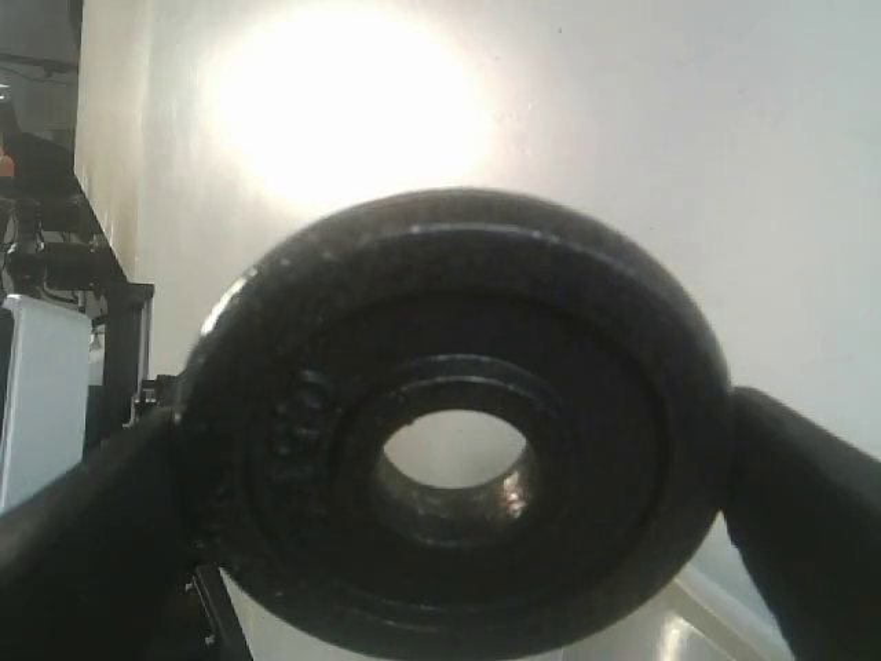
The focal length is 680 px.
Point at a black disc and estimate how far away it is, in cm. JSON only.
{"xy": [420, 303], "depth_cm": 9.2}
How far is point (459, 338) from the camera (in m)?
0.094
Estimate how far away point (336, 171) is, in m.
0.399
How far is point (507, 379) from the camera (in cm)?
9.5
